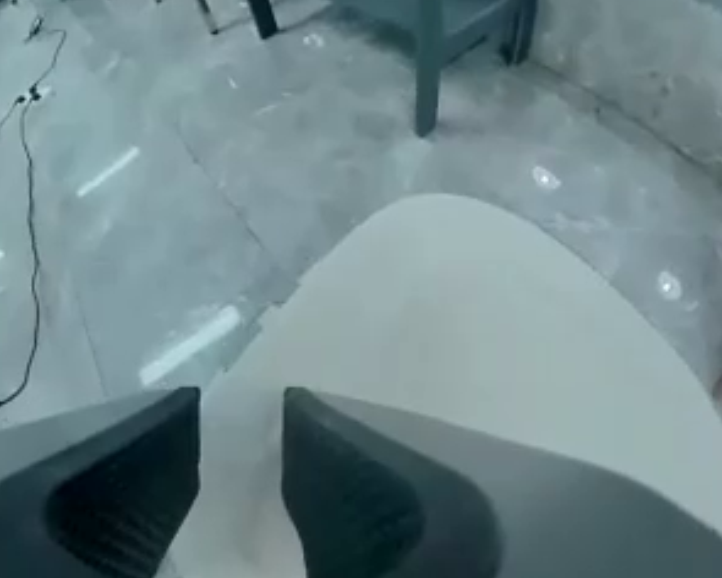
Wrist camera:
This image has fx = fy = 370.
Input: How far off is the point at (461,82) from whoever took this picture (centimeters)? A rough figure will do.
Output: 81 cm
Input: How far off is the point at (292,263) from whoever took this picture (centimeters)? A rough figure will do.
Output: 68 cm
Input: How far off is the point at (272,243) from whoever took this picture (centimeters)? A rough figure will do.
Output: 69 cm
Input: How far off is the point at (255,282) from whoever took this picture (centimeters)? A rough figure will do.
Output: 67 cm
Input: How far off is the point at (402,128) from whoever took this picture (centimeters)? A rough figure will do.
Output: 77 cm
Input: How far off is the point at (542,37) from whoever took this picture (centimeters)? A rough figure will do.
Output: 75 cm
